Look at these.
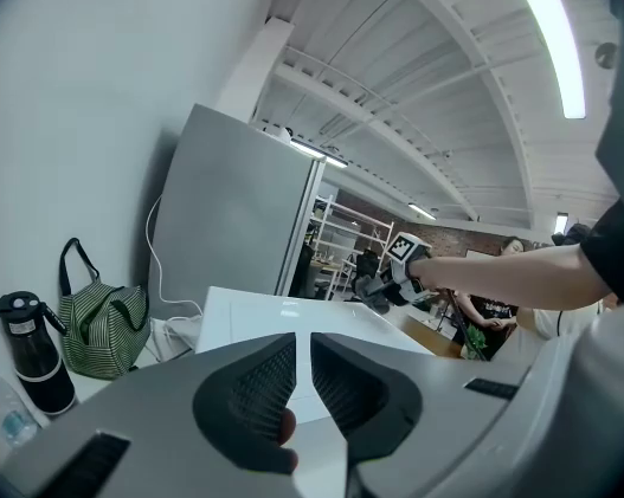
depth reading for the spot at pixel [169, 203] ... 18.4 inches
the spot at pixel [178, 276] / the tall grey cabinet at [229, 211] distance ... 11.4 inches
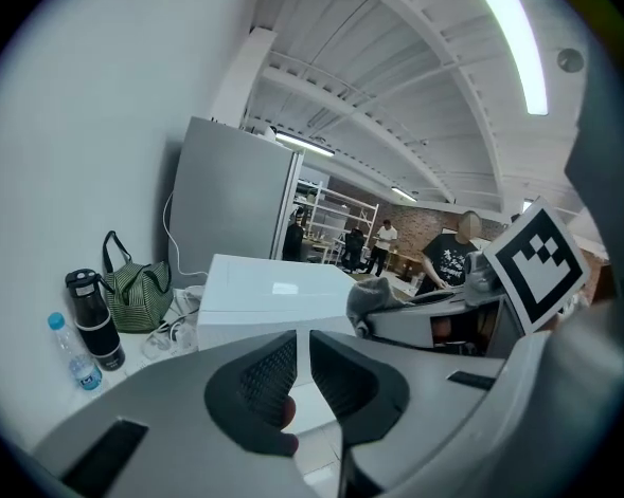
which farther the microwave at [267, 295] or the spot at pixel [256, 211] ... the spot at pixel [256, 211]
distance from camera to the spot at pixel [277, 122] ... 88.0 inches
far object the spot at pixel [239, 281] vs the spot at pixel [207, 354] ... the spot at pixel [239, 281]
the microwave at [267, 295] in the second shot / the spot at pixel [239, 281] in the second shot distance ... 3.2 inches
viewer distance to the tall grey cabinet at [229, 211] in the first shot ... 22.8 inches
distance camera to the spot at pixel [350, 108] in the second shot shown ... 64.3 inches
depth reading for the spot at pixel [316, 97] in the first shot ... 60.2 inches
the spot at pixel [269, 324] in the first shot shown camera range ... 10.8 inches
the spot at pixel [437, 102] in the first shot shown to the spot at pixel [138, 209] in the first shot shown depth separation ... 30.4 inches
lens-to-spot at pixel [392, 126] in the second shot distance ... 71.3 inches
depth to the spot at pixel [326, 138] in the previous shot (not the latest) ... 99.3 inches
